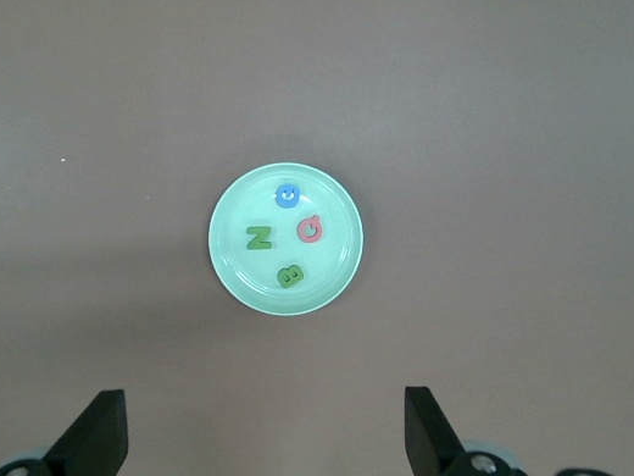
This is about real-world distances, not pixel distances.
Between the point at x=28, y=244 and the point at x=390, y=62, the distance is 53 cm.
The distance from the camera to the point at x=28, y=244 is 61 cm.
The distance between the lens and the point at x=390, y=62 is 60 cm.
